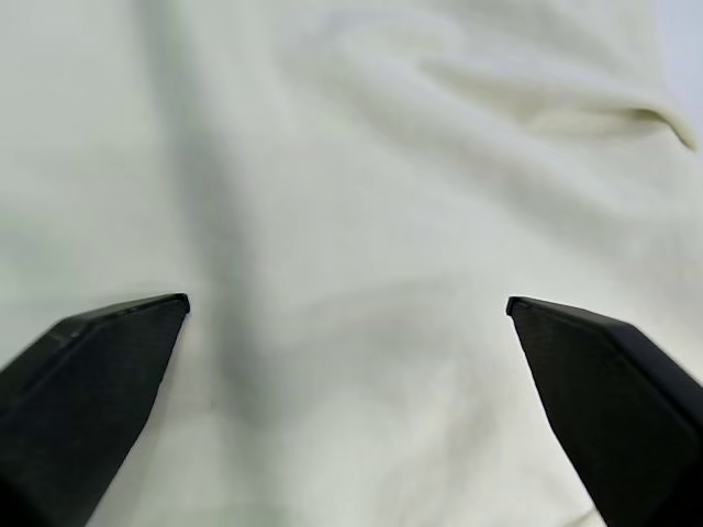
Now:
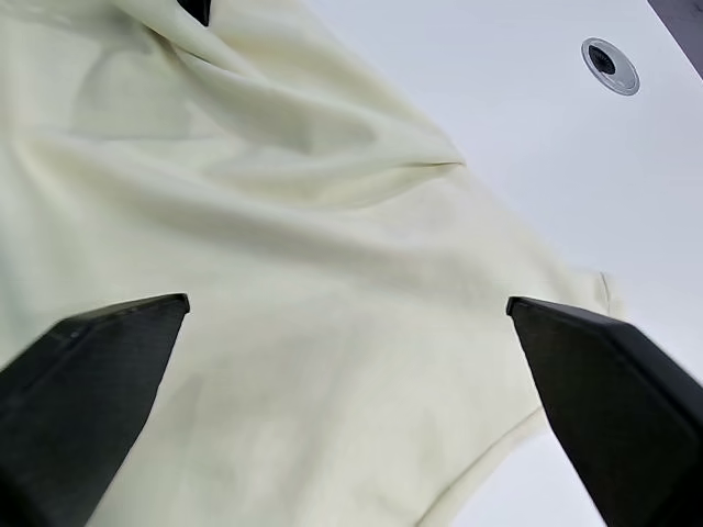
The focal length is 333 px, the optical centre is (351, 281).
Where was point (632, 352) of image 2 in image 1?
on the gripper
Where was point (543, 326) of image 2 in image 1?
on the gripper
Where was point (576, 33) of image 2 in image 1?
out of view
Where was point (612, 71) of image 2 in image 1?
out of view
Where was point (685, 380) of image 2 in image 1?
on the gripper
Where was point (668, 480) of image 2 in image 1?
on the gripper
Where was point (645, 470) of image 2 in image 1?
on the gripper
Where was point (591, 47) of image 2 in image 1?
out of view
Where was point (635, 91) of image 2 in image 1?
out of view
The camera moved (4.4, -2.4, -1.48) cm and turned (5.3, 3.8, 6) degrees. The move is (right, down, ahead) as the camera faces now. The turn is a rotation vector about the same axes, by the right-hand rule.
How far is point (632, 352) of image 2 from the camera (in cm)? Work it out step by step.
In image 1: it moves with the camera, so can't triangulate
Depth by eye ~ 5.9 cm
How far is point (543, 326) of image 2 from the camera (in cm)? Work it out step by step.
In image 1: it moves with the camera, so can't triangulate
Depth by eye ~ 8.4 cm
